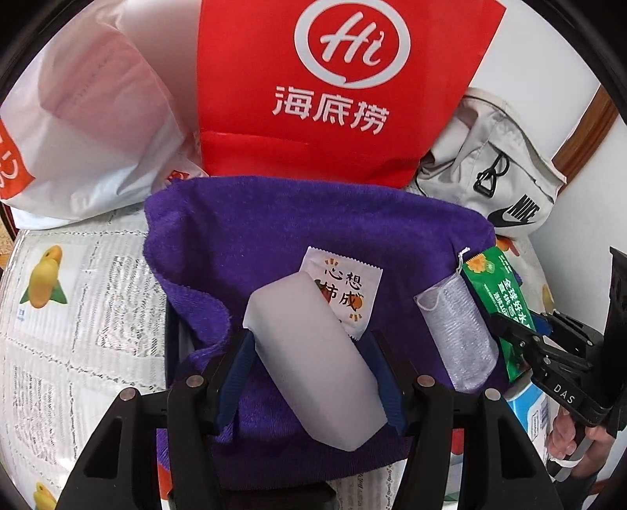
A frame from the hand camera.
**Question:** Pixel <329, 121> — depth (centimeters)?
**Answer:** 17.5cm.

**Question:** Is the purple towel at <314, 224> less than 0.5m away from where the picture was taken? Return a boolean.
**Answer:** True

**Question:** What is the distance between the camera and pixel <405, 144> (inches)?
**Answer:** 7.7in.

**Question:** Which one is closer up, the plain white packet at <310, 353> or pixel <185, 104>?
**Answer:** The plain white packet at <310, 353>.

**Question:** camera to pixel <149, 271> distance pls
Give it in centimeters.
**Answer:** 16.0cm.

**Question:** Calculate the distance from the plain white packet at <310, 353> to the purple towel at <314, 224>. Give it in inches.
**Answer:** 5.2in.

